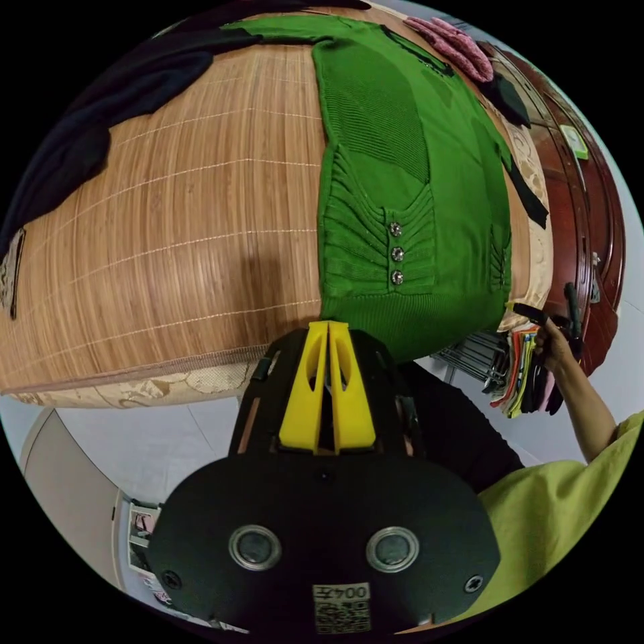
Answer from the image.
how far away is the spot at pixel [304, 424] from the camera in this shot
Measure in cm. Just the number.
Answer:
6.6
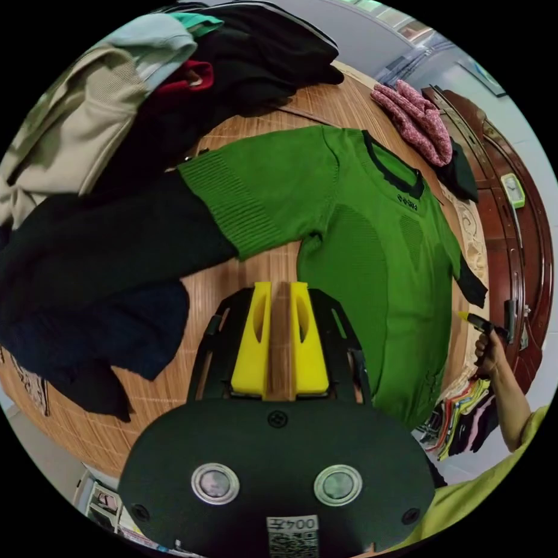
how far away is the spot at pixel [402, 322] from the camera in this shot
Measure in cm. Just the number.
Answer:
24.3
